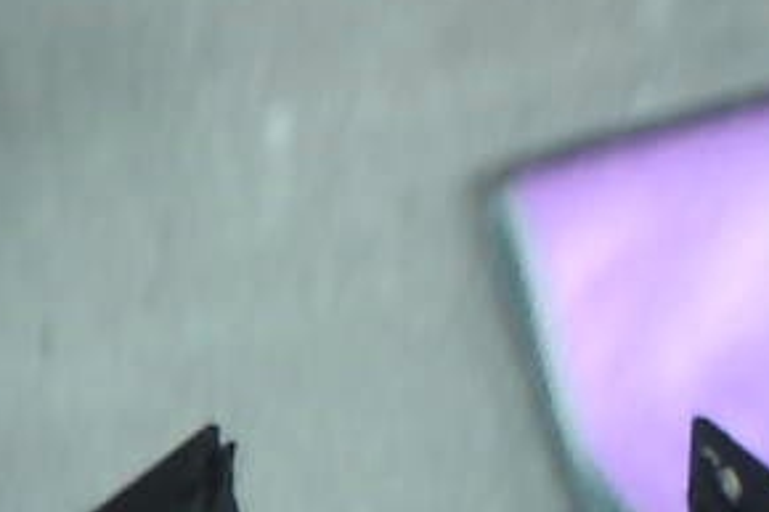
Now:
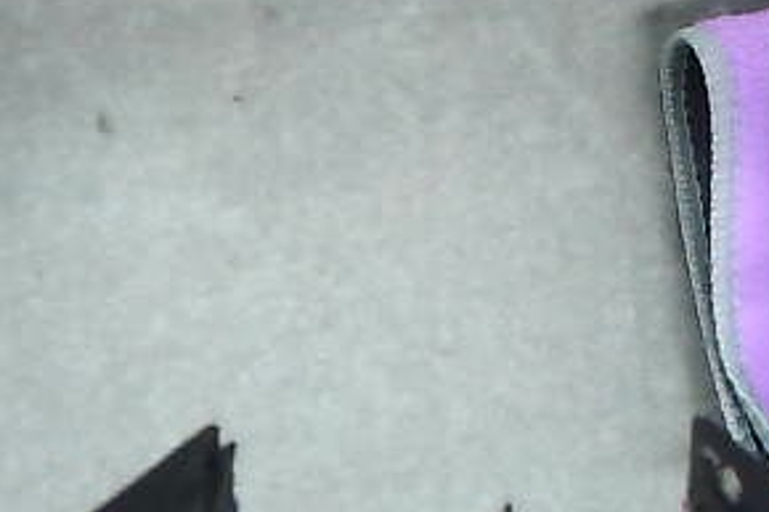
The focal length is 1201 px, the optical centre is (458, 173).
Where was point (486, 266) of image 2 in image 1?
[368, 397]
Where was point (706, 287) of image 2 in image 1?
[552, 386]
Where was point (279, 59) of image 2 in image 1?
[180, 262]
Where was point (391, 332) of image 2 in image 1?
[298, 463]
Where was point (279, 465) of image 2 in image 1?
out of view
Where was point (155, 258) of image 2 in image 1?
[102, 434]
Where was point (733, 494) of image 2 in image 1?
on the gripper
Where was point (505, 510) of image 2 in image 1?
out of view
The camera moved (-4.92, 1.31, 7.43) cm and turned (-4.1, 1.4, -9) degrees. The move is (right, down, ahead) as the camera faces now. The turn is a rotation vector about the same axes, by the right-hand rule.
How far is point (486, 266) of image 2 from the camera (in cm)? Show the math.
In image 1: (368, 397)
Lens distortion: small
With the camera's turn undone = (368, 397) rotated by (4.1, -1.4, 9) degrees = (313, 291)
Shift in x = 313 - 486 = -173 px
Pixels from centre = 313 - 458 = -145 px
Depth = (focal length × move right - pixels from centre × move ahead) / shift = (1201 × (-4.92) - (-145) × 7.43) / (-173) = (-5908.92 - (-1077.35)) / (-173) = -4831.57 / (-173) = 27.9 cm
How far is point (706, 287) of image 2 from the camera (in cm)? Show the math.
In image 1: (552, 386)
Lens distortion: small
With the camera's turn undone = (552, 386) rotated by (4.1, -1.4, 9) degrees = (494, 308)
Shift in x = 494 - 706 = -212 px
Pixels from centre = 494 - 458 = 36 px
Depth = (focal length × move right - pixels from centre × move ahead) / shift = (1201 × (-4.92) - 36 × 7.43) / (-212) = (-5908.92 - 267.48) / (-212) = -6176.4 / (-212) = 29.1 cm
